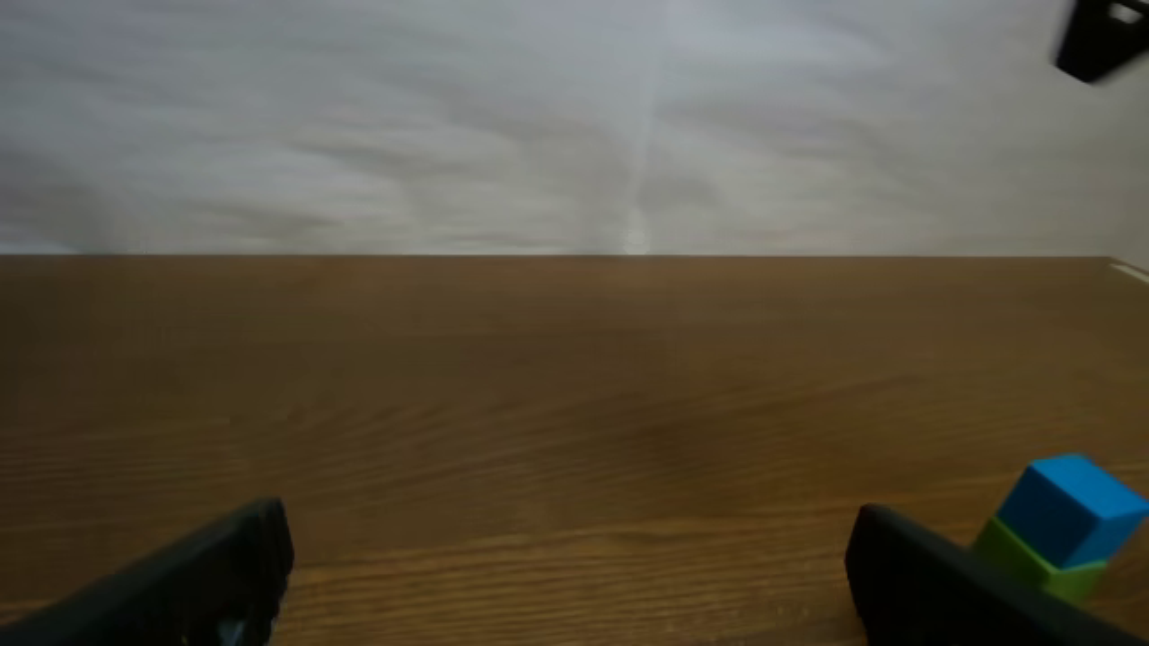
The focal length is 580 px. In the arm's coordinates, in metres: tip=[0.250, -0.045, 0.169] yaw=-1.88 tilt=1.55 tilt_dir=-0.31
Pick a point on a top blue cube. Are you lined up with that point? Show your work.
Top blue cube: pixel (1078, 508)
Where the gripper would land if it went straight down: below the picture
Offset right in the picture ~ 0.183 m
Offset up in the picture ~ 0.093 m
Picture right, in the arm's axes = (cos(yaw), sin(yaw)) = (cos(-1.88), sin(-1.88)) = (-0.304, -0.953)
Picture up, in the arm's axes = (-sin(yaw), cos(yaw)) = (0.953, -0.304)
Move = offset right * picture right + offset up * picture up = 0.183 * (-0.304, -0.953) + 0.093 * (0.953, -0.304) = (0.033, -0.203) m
Goal = tip + move = (0.250, -0.045) + (0.033, -0.203) = (0.283, -0.248) m
Length of the move = sqrt(0.033**2 + (-0.203)**2) = 0.206 m
Lined up (within 0.02 m)? 0.206 >= 0.02, so no
